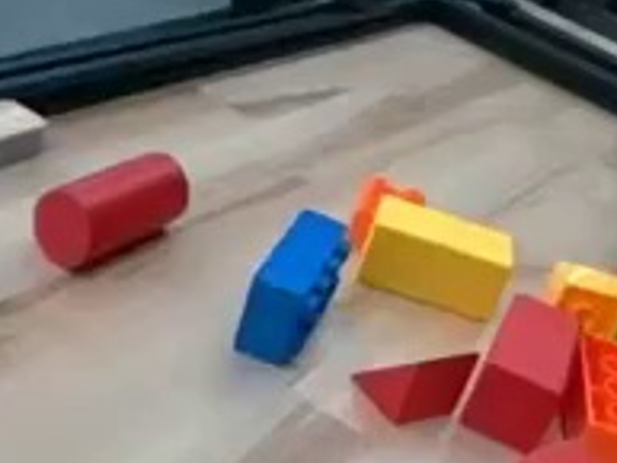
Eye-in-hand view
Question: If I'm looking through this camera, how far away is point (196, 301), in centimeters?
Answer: 40.1 centimeters

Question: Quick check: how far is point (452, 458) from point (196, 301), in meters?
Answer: 0.115 meters

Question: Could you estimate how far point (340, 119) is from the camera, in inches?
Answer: 23.7 inches

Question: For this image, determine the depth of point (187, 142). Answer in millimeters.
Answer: 517 millimeters

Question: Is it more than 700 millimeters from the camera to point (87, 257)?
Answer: no

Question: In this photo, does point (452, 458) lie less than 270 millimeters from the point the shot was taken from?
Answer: no

